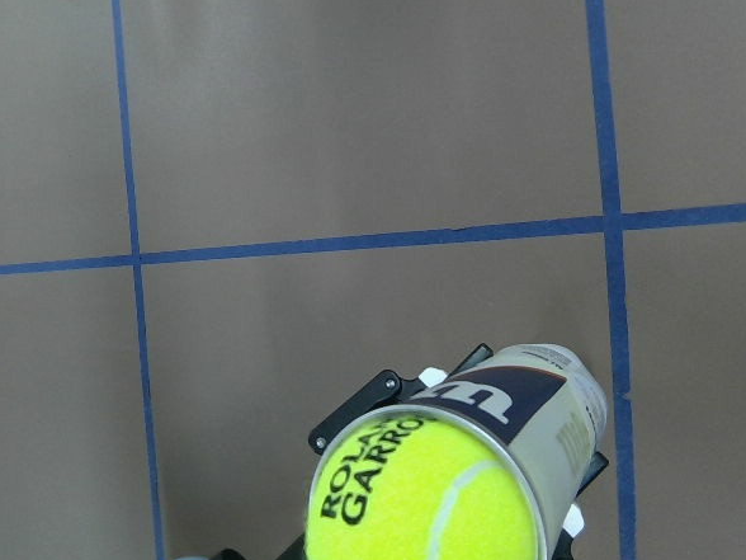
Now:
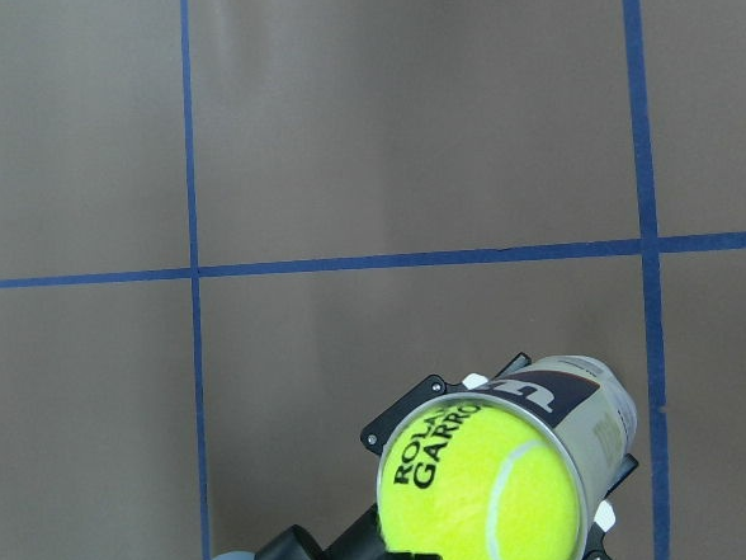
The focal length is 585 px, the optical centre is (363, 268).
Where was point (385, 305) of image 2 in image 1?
[337, 291]
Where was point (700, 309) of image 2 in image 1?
[666, 289]
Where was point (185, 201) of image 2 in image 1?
[123, 183]
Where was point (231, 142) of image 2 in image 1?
[169, 118]
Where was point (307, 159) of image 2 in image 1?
[251, 135]
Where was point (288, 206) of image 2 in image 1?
[232, 186]
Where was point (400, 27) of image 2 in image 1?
out of view
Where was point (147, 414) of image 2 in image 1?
[93, 411]
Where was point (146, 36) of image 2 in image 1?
[74, 2]
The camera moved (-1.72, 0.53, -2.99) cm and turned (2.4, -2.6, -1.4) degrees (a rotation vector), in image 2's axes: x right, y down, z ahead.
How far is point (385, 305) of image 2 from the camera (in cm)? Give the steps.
Match in image 1: (337, 291)
Lens distortion: small
With the camera's turn undone = (337, 291) rotated by (-2.4, 2.6, 1.4) degrees = (363, 315)
Shift in x = 363 - 385 = -22 px
Pixels from centre = 363 - 363 = 0 px
Depth = (focal length * move right - pixels from centre * move ahead) / shift = (585 * (-1.72) - 0 * (-2.99)) / (-22) = (-1006.2 - 0) / (-22) = -1006.2 / (-22) = 45.7 cm
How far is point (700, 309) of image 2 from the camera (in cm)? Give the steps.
Match in image 1: (666, 289)
Lens distortion: small
With the camera's turn undone = (666, 289) rotated by (-2.4, 2.6, 1.4) degrees = (700, 322)
Shift in y = 322 - 309 = 13 px
Pixels from centre = 322 - 268 = 54 px
Depth = (focal length * move down - pixels from centre * move ahead) / shift = (585 * 0.53 - 54 * (-2.99)) / 13 = (310.05 - (-161.46)) / 13 = 471.51 / 13 = 36.3 cm
